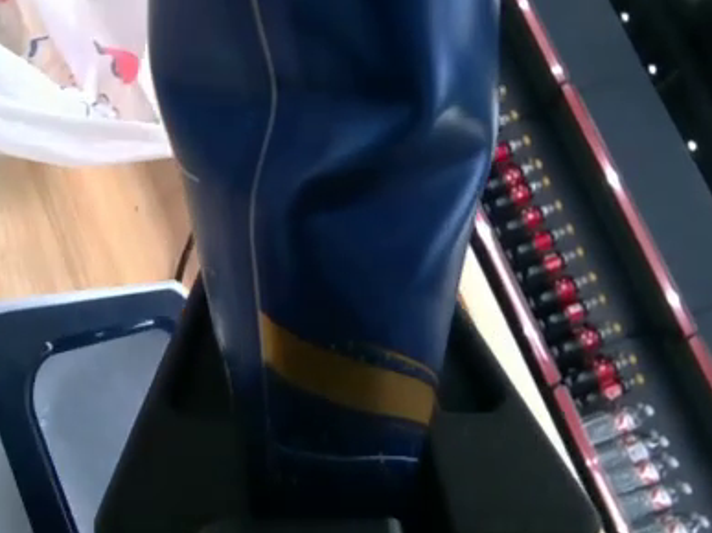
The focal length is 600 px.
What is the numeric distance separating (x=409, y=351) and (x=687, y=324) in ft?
9.053

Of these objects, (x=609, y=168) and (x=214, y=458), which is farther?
(x=609, y=168)

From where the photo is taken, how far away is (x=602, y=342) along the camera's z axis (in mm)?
2625

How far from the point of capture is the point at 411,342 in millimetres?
63

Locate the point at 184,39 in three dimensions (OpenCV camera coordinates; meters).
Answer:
(-0.015, -0.020, 0.050)

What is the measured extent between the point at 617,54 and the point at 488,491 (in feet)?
10.052

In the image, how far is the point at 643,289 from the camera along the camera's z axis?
2603 mm

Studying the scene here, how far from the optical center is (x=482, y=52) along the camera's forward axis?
53 mm

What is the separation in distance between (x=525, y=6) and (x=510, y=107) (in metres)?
0.434

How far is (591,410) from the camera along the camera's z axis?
260.8 cm

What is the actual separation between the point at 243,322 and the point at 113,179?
1.002ft

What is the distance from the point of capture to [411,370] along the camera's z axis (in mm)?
65

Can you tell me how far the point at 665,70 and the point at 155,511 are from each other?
323.9cm

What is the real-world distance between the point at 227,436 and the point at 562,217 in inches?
108.17

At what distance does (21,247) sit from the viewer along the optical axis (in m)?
0.224

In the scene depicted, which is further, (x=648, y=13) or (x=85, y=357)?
(x=648, y=13)

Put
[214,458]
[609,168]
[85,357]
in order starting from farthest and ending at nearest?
[609,168], [85,357], [214,458]

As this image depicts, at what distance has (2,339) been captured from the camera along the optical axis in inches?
4.53

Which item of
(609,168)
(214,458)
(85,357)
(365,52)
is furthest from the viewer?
(609,168)

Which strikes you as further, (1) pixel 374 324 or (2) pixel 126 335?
(2) pixel 126 335

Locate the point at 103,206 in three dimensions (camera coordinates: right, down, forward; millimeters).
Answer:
(-136, -32, 307)

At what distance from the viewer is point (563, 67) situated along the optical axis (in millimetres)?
2748

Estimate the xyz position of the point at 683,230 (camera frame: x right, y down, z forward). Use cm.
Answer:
(132.2, -14.8, 265.7)
